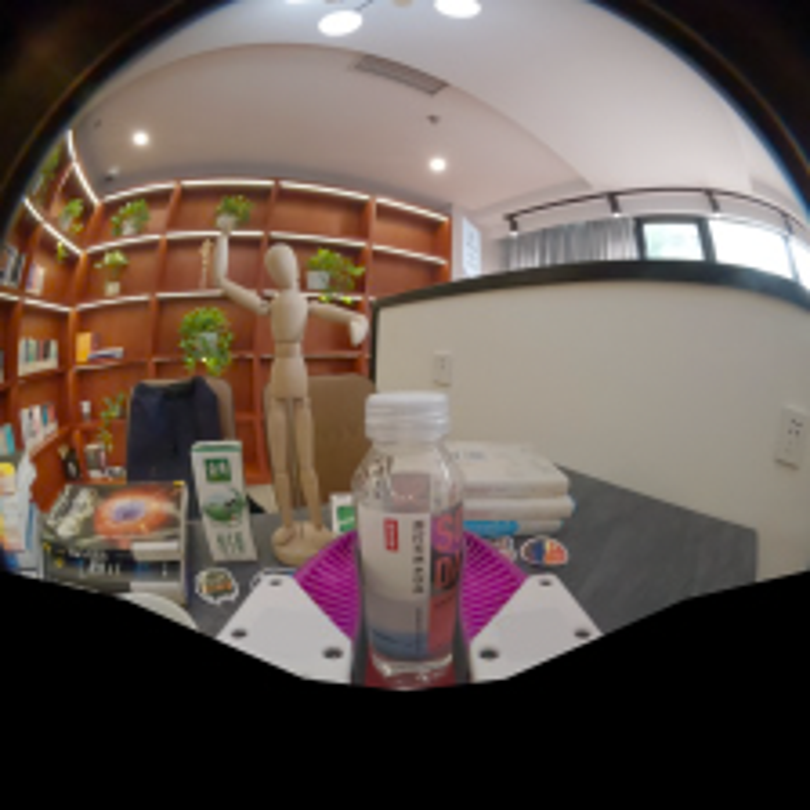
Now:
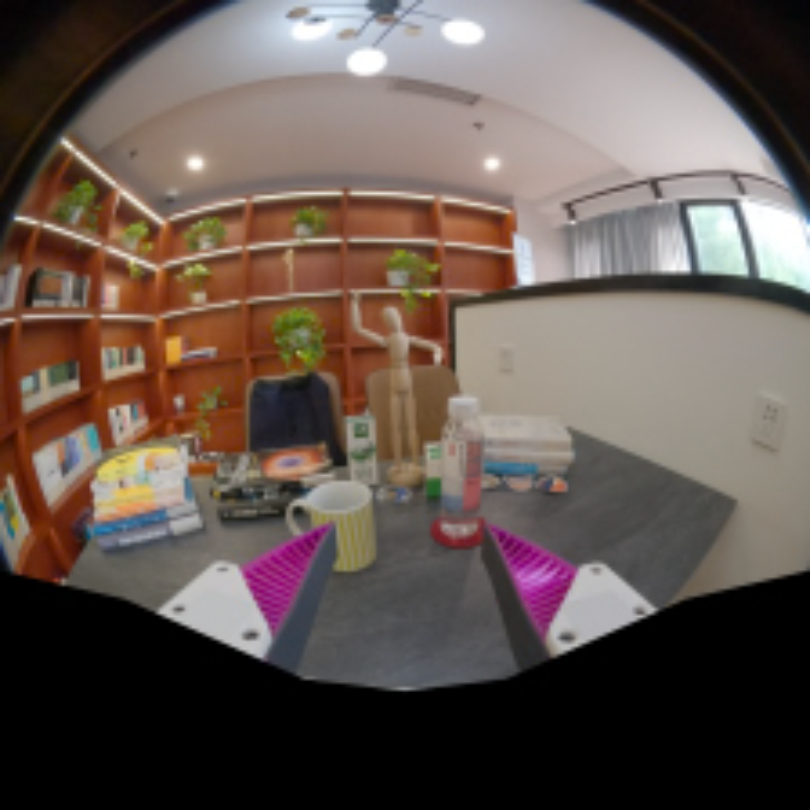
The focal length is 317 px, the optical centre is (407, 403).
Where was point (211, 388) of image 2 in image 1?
[115, 394]
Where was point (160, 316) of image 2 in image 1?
[75, 308]
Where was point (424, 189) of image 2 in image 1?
[359, 188]
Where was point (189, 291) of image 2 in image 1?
[105, 281]
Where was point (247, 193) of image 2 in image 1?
[179, 176]
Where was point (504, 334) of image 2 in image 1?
[441, 338]
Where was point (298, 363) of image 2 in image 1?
[201, 371]
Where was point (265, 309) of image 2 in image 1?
[175, 306]
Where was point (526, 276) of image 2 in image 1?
[472, 270]
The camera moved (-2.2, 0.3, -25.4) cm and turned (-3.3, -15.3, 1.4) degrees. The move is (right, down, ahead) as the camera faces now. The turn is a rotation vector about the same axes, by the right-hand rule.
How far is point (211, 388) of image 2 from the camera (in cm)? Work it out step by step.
Match in image 1: (115, 394)
Lens distortion: too large to triangulate
Depth by eye: about 230.8 cm
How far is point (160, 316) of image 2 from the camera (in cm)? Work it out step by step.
Match in image 1: (75, 308)
Lens distortion: too large to triangulate
Depth by eye: about 188.0 cm
